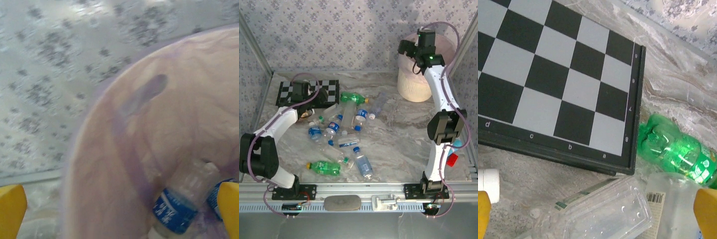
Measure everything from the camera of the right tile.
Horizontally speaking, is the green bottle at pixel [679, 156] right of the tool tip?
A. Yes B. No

A

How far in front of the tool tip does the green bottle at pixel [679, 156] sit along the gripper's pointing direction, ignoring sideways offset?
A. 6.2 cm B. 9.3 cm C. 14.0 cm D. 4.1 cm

C

